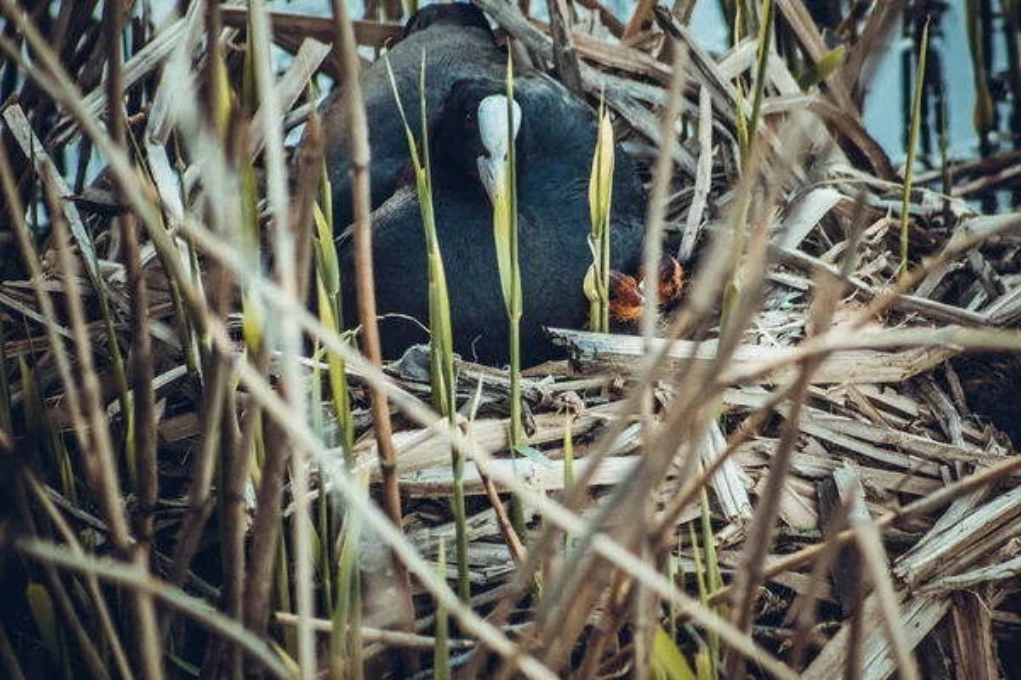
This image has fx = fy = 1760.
What is the distance between the camera and the dark bird at x=472, y=221?
Answer:
112.7 cm
Length of the straight line joining the orange-headed chick at x=625, y=303 and the dark bird at x=472, y=221?
Answer:
11.8 cm
